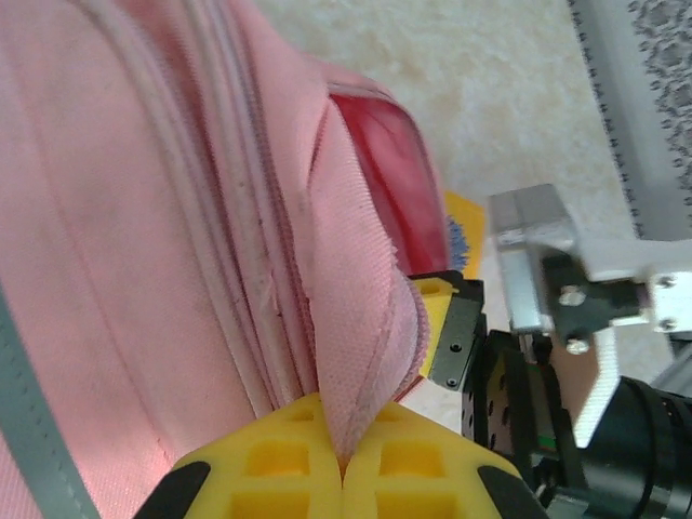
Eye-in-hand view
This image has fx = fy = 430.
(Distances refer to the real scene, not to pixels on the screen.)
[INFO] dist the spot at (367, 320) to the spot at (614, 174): 69.4 centimetres
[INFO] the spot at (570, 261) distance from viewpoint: 12.4 centimetres
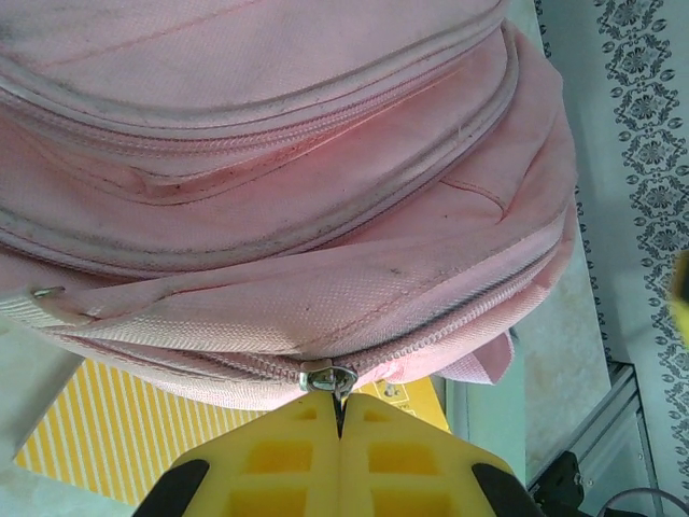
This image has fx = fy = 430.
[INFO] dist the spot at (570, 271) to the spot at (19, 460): 58.7 centimetres
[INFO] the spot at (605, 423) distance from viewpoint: 59.2 centimetres
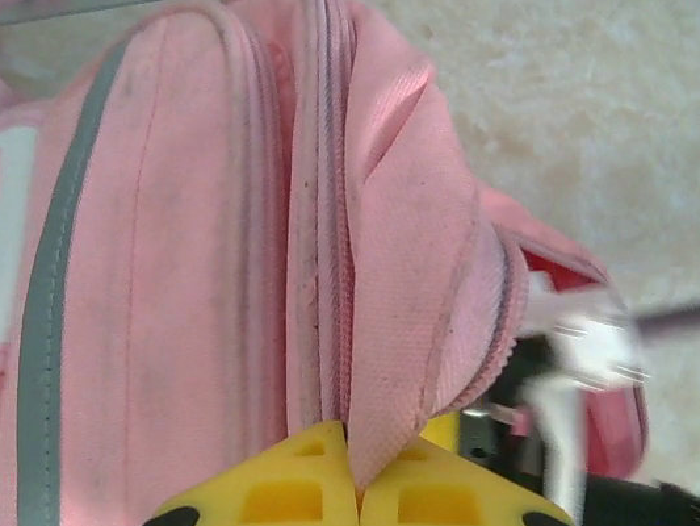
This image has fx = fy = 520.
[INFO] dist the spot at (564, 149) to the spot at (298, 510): 49.8 centimetres
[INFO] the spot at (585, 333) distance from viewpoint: 17.8 centimetres
